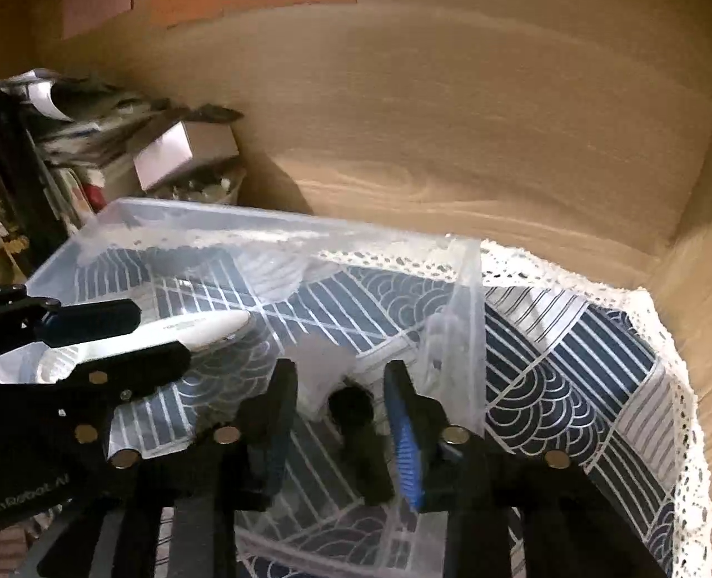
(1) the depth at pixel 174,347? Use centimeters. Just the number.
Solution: 12.5
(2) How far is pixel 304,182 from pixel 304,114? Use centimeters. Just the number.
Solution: 6.8
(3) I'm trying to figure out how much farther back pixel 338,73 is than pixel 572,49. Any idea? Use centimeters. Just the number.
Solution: 7.0
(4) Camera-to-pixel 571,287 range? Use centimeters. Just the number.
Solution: 23.3
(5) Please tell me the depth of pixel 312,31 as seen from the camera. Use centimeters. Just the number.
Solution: 21.2
